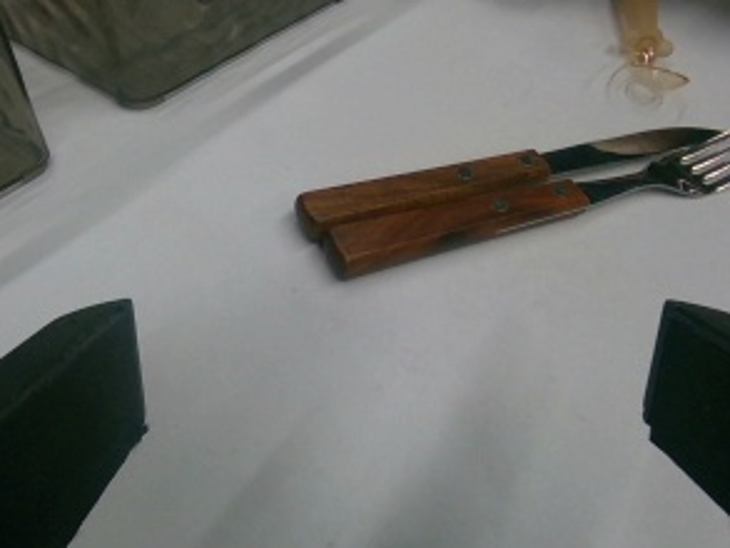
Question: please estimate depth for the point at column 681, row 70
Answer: 29.1 centimetres

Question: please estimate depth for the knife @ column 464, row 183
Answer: 19.1 centimetres

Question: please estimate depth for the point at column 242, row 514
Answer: 12.2 centimetres

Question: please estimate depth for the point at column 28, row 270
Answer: 15.5 centimetres

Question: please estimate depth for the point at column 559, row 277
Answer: 18.4 centimetres

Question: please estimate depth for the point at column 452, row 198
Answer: 18.9 centimetres

